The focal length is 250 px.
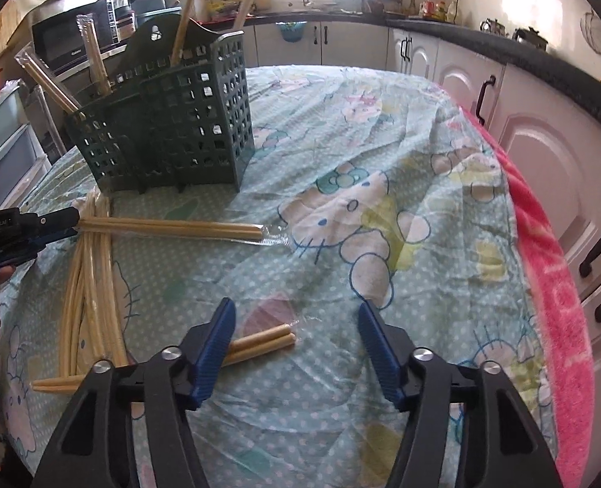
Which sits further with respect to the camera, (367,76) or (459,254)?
(367,76)

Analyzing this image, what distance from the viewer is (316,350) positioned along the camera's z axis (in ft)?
0.38

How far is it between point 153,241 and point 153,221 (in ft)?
0.05

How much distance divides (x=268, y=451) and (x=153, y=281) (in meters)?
0.12

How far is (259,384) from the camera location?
0.10 m

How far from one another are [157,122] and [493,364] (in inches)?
9.42

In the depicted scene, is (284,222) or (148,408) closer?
(148,408)

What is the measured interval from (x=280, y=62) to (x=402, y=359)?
5.537 feet

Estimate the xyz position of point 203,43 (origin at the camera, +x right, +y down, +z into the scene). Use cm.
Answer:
(-8.4, -17.5, 15.5)

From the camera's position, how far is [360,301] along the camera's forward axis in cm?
13.0

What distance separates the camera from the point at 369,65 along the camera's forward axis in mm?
1217

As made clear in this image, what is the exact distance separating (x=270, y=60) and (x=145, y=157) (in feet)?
5.02

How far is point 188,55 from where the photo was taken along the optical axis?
163 millimetres

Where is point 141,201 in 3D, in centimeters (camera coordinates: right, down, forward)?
(-14.6, -3.9, 19.6)

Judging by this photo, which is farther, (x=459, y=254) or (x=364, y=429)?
(x=459, y=254)

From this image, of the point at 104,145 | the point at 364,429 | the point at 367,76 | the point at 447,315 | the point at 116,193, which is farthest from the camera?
the point at 367,76

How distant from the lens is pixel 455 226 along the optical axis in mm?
159

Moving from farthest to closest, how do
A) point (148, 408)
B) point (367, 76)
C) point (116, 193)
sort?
1. point (367, 76)
2. point (116, 193)
3. point (148, 408)

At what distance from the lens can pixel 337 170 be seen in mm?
204

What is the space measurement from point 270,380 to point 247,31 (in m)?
1.72

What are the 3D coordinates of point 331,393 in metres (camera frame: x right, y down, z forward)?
(0.015, 0.069, 0.101)

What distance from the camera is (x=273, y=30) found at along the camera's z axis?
1.10 meters

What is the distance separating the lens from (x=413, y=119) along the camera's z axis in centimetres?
27.4
